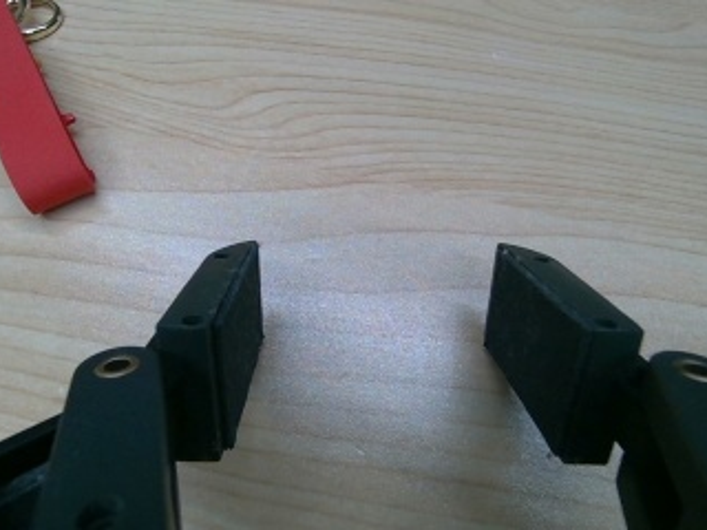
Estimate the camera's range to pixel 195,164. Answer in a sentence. Seen from the camera, pixel 195,164 lies at a depth of 13.2 centimetres.
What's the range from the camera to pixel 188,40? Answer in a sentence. The distance between the camera and pixel 188,40 comes out to 15.8 centimetres.
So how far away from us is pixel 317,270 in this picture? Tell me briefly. The photo places pixel 317,270 at a depth of 11.9 centimetres.
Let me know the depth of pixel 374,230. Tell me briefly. The distance from the camera to pixel 374,230 is 12.5 centimetres.
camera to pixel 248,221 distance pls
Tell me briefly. The distance from the camera to pixel 248,221 is 12.4 centimetres.
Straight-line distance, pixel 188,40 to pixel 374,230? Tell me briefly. As the crow flies, pixel 188,40 to pixel 374,230 is 9.5 centimetres.
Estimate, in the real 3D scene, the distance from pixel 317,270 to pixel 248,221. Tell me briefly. The distance of pixel 317,270 from pixel 248,221 is about 2.3 centimetres.
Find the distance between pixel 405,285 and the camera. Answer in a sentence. From the viewpoint of this photo, pixel 405,285 is 11.8 centimetres away.
